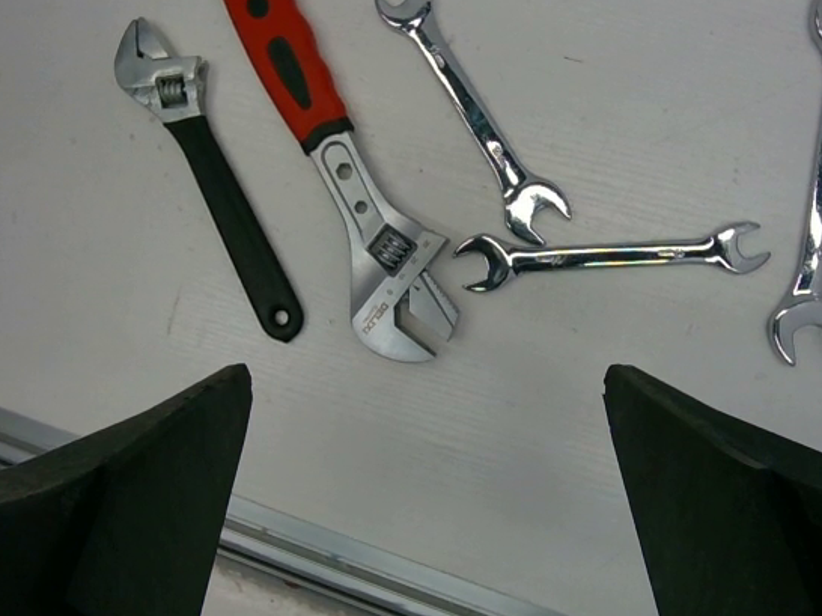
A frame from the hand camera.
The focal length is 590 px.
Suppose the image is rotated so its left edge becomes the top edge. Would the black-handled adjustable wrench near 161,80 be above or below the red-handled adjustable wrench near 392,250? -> Above.
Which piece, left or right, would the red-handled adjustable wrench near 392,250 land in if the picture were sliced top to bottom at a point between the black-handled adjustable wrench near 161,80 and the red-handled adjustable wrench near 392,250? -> Right.
